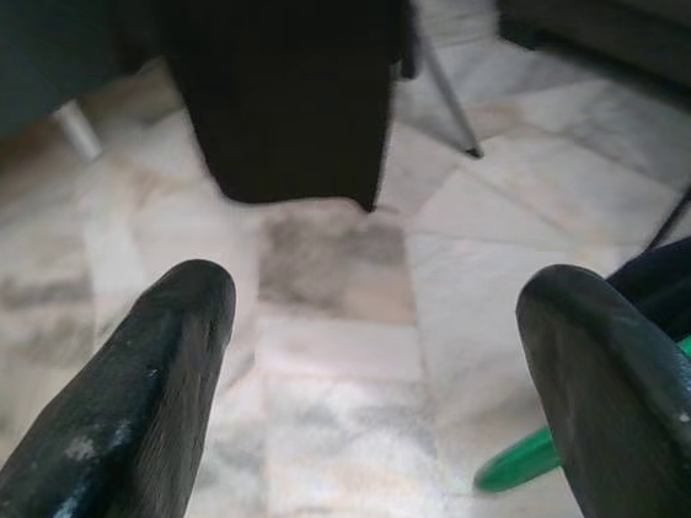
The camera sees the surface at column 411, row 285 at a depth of 98 cm.
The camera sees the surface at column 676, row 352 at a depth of 7 cm.
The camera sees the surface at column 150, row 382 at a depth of 6 cm.
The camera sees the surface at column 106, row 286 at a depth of 103 cm.
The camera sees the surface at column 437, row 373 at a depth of 87 cm.
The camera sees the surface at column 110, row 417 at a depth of 6 cm.
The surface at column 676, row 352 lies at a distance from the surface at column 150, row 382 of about 7 cm.
